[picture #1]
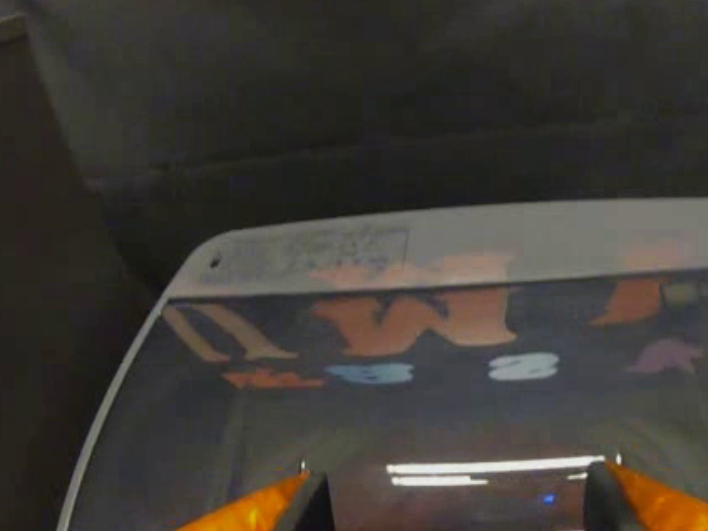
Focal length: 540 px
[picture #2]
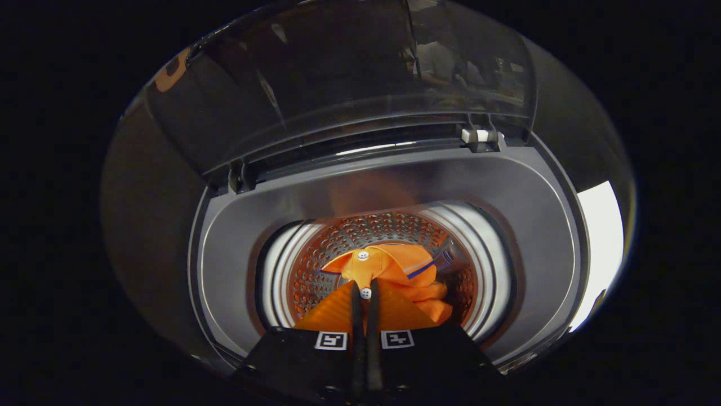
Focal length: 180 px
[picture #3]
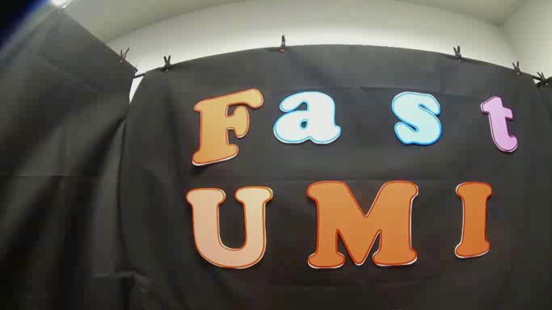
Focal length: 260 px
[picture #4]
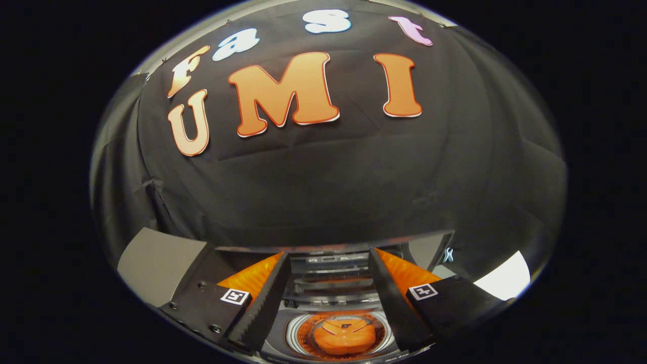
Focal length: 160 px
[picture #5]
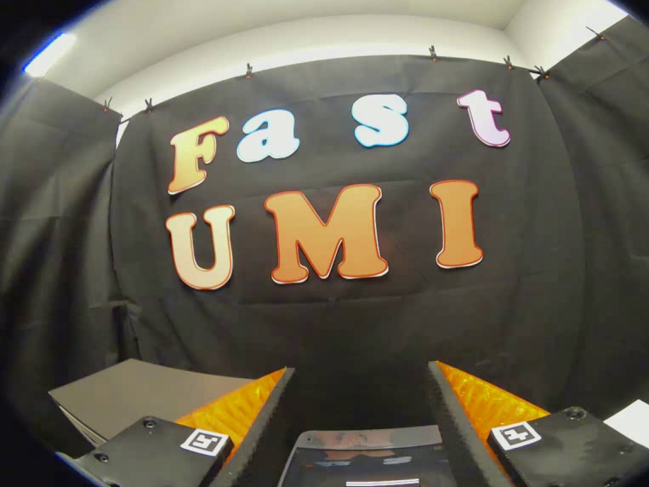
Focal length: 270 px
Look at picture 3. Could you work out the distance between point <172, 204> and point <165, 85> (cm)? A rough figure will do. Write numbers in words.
sixty-five centimetres
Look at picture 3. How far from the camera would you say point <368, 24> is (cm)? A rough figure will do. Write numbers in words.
one hundred fourteen centimetres
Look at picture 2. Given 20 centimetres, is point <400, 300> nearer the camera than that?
yep
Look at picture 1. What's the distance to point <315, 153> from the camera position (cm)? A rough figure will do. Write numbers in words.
seventy-five centimetres
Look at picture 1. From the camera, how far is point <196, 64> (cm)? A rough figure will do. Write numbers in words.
sixty-nine centimetres
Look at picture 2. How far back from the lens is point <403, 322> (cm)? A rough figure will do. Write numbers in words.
eight centimetres
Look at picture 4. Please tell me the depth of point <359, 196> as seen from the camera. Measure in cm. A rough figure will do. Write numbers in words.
sixty-seven centimetres
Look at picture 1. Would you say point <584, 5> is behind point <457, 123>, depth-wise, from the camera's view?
nope
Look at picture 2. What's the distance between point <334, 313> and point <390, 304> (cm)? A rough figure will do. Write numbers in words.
four centimetres
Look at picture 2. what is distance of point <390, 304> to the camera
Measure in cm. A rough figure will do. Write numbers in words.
ten centimetres
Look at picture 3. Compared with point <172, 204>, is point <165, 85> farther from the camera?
yep
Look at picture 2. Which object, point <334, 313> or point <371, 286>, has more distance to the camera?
point <371, 286>
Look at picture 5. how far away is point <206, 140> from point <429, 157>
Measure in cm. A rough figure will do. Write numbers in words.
eighty-seven centimetres
